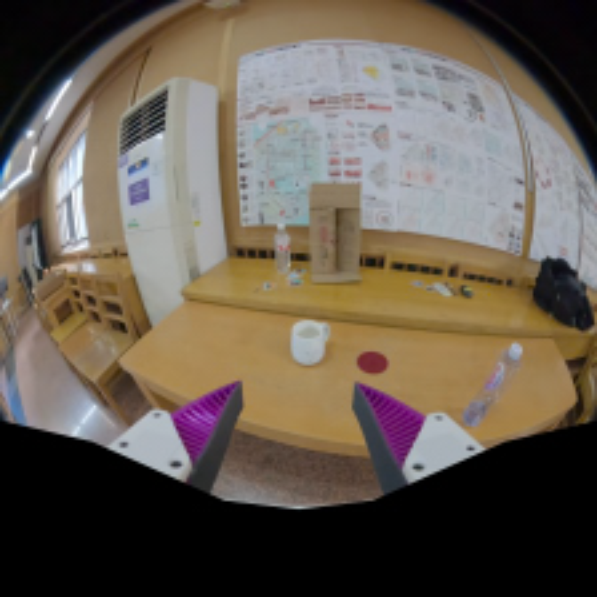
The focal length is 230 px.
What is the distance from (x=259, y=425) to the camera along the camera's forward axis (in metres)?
0.46

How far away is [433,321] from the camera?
0.70 meters

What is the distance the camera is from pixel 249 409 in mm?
495

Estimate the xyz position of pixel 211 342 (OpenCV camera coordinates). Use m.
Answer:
(-0.284, 0.146, 0.717)

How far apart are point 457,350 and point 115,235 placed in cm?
295.2

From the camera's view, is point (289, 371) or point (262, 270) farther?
point (262, 270)

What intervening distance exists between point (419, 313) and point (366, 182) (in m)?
0.66

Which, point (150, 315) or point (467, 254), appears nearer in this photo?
point (467, 254)

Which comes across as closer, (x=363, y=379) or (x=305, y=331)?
(x=363, y=379)

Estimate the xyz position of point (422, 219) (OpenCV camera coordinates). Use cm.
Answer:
(60.5, -38.1, 98.2)

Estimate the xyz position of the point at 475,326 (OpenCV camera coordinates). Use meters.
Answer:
(0.646, 0.105, 0.663)

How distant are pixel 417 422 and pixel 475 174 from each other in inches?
49.83

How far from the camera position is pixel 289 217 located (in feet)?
3.87

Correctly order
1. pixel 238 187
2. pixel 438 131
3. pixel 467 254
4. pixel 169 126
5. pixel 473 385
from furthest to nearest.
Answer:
1. pixel 238 187
2. pixel 467 254
3. pixel 438 131
4. pixel 169 126
5. pixel 473 385

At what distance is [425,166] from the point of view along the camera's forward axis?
2.815 feet

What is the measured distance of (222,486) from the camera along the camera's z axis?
2.704 feet

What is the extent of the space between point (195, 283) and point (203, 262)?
16.5 cm

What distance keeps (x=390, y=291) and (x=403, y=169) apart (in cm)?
59.9

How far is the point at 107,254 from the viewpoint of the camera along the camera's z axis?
1.94 m

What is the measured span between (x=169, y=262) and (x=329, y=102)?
1.13 metres

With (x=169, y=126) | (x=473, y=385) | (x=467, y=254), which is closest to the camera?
(x=473, y=385)

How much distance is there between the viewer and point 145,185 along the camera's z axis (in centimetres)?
84.2

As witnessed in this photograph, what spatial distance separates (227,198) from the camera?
1.21 metres
